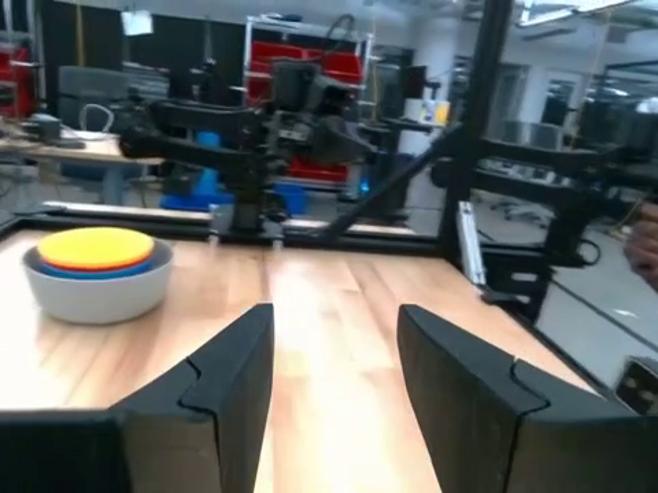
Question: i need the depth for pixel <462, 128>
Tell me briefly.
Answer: Roughly 76.5 cm.

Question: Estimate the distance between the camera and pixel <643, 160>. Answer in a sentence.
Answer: The camera is 70.2 cm from pixel <643, 160>.

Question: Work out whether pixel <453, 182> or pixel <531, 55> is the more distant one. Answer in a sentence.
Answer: Pixel <531, 55> sits farther back.

